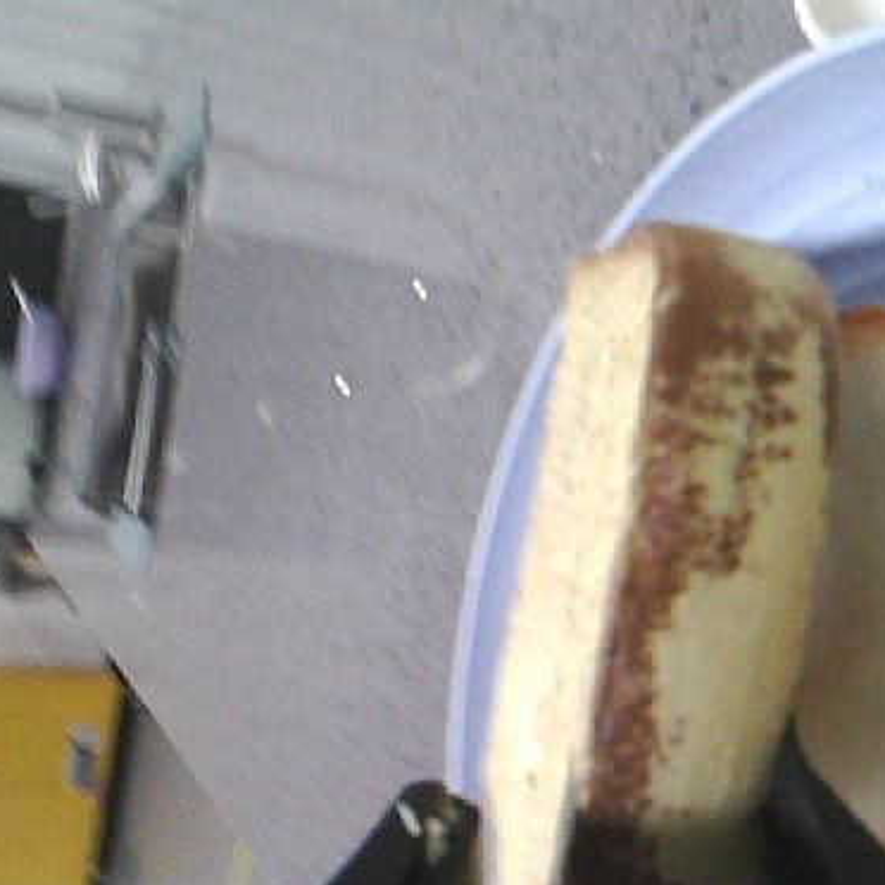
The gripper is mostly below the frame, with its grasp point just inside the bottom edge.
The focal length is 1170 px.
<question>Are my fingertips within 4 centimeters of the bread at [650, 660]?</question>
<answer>Yes</answer>
